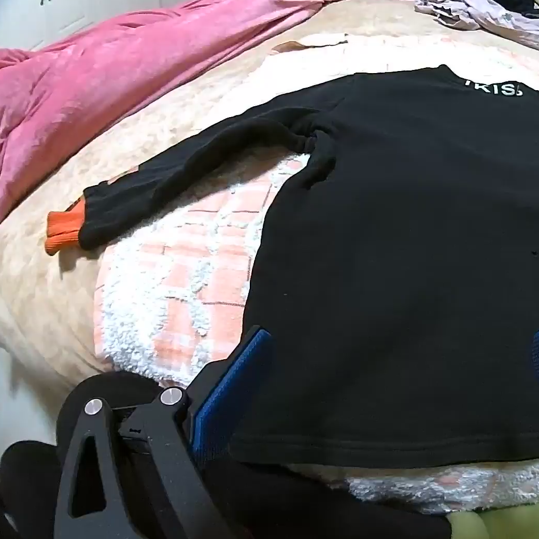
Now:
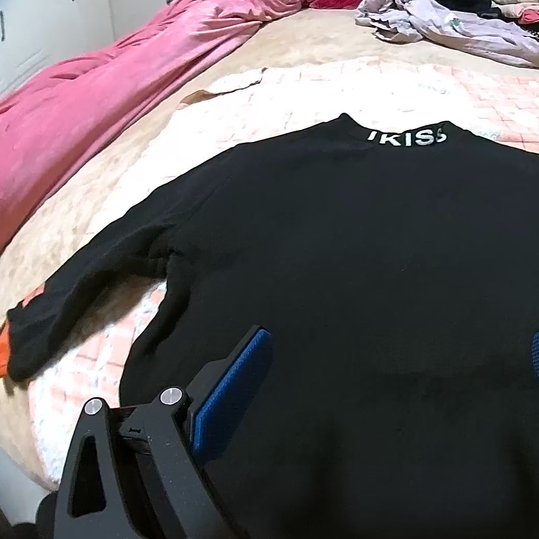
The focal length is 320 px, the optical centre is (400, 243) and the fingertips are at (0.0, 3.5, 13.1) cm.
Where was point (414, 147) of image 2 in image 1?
[501, 96]
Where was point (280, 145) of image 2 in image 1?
[392, 78]
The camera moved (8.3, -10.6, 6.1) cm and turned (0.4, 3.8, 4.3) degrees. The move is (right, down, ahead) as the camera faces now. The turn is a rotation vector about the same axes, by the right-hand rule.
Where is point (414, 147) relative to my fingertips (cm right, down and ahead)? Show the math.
Same point in image 1: (501, 96)
Lens distortion: too large to triangulate
Depth by eye ≈ 34.8 cm
Right of the camera ≈ 1.6 cm
Down from the camera ≈ -10.8 cm
From the fingertips = (right, down, depth) − fingertips = (1.6, -10.8, 34.8) − (0.0, 3.5, 13.1) = (1.6, -14.3, 21.7) cm
Between the fingers? no
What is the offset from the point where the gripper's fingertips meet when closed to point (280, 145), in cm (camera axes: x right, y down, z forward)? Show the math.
Same point in image 1: (392, 78)
Lens distortion: too large to triangulate
Depth by eye ≈ 31.8 cm
Right of the camera ≈ -13.0 cm
Down from the camera ≈ -10.6 cm
From the fingertips = (right, down, depth) − fingertips = (-13.0, -10.6, 31.8) − (0.0, 3.5, 13.1) = (-13.0, -14.1, 18.7) cm
Between the fingers? no
